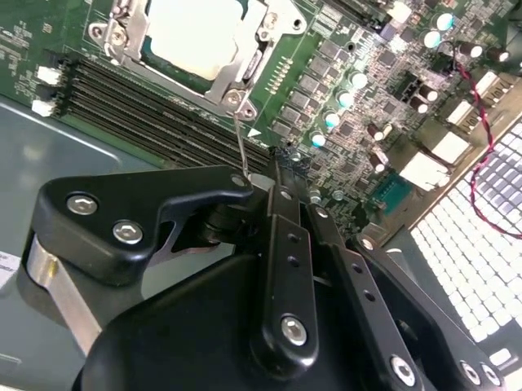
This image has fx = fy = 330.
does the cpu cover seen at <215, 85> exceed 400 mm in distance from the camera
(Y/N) N.
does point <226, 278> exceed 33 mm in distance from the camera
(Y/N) Y.
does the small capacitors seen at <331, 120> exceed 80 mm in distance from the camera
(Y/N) Y.
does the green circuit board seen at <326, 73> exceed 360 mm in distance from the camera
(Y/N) N.
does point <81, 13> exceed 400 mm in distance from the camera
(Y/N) N.
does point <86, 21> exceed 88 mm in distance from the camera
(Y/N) Y.
